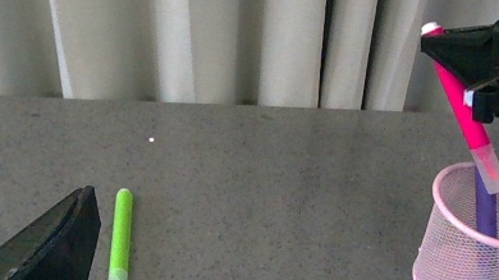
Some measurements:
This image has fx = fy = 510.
Quick one: fingertip distance to the cup seen at column 467, row 256? Answer in cm. Round it. Tell me briefly.
Answer: Looks like 31cm.
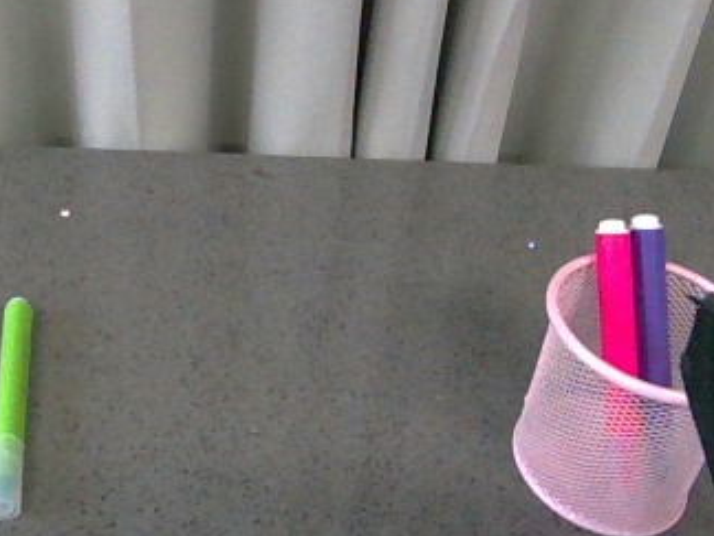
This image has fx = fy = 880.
Quick one: fingertip distance to the cup seen at column 615, row 437? Answer in cm. Round it. Tell me briefly.
Answer: Looks like 32cm.
